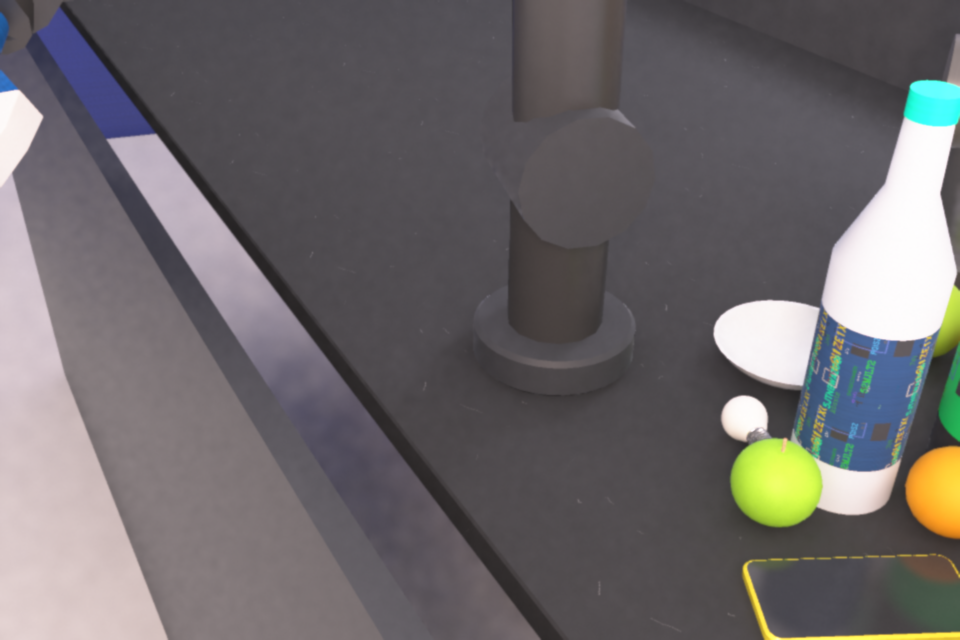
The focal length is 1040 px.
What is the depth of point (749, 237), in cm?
108.3
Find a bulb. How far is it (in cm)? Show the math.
Location: (745, 420)
Edges: (723, 424), (766, 416)
Span in the image = sqrt((766 - 723)^2 + (424 - 416)^2) = 44 px
Real span: about 3.3 cm
Distance from the camera = focal length * real span / span in the image = 1040 * 3.3 / 44 = 78.0 cm
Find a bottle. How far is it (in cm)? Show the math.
Location: (881, 316)
Edges: (826, 278), (944, 313)
Span in the image = sqrt((944 - 826)^2 + (313 - 278)^2) = 123 px
Real span: about 7.4 cm
Distance from the camera = focal length * real span / span in the image = 1040 * 7.4 / 123 = 62.6 cm
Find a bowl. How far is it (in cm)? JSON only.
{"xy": [769, 340], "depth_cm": 91.6}
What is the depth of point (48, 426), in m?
2.10
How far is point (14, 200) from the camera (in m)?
2.95
